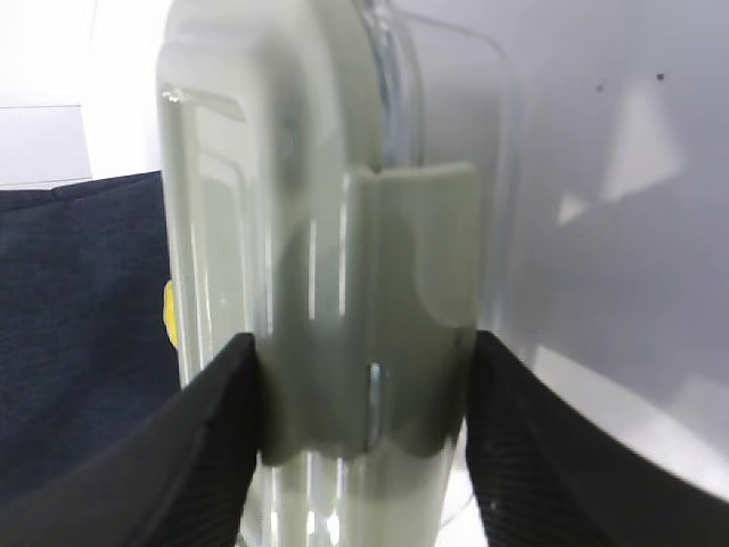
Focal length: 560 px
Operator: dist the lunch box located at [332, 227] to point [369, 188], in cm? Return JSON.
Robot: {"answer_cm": 1}
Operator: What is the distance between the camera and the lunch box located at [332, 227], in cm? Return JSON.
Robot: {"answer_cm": 9}
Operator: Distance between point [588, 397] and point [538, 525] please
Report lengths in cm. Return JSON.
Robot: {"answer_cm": 5}
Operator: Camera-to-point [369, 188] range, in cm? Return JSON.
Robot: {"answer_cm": 8}
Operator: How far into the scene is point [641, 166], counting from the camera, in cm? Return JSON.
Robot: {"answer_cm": 10}
